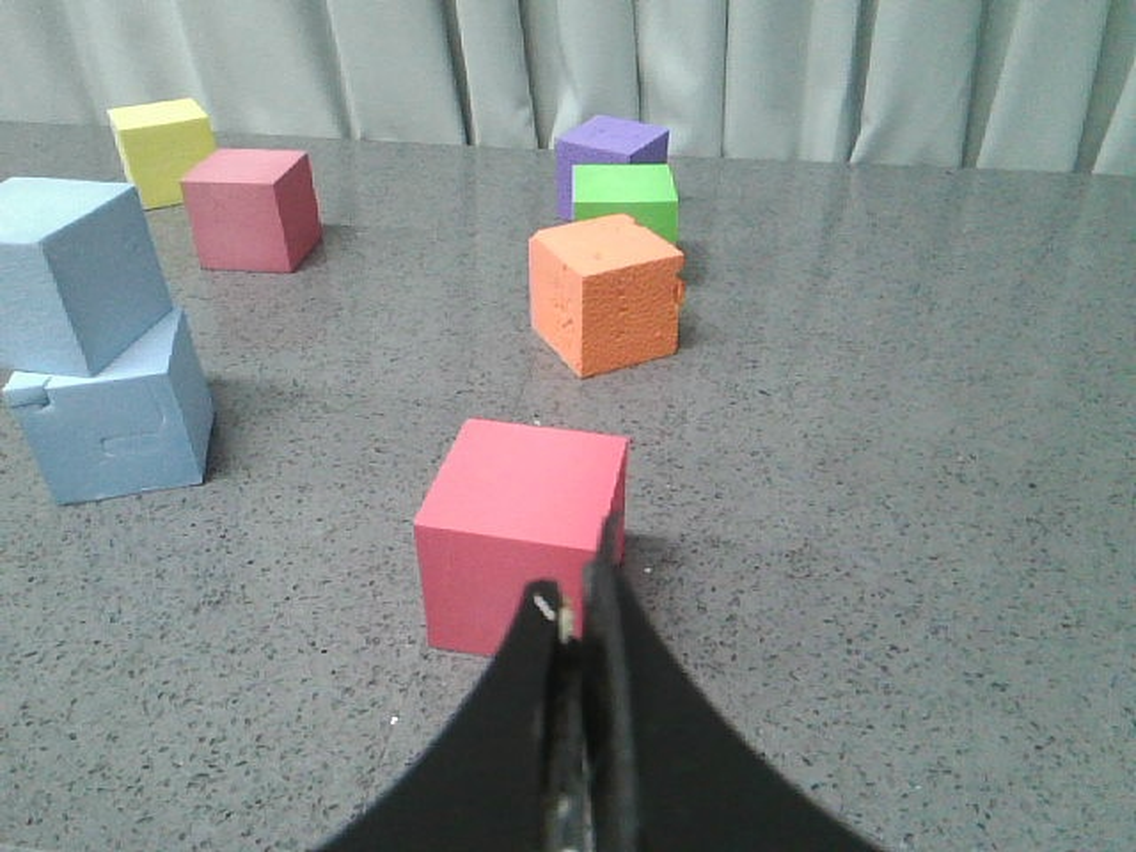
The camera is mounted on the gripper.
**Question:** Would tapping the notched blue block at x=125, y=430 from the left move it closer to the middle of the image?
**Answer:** yes

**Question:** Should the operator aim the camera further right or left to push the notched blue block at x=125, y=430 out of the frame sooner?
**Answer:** right

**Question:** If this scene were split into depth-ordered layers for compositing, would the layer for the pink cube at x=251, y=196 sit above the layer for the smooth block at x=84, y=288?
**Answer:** no

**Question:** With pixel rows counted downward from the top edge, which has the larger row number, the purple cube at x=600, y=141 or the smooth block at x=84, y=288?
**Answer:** the smooth block

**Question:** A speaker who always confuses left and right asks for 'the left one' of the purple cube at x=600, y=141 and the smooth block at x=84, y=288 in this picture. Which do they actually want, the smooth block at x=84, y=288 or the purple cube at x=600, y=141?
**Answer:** the purple cube

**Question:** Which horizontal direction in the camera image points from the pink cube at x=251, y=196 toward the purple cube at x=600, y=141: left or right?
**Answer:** right

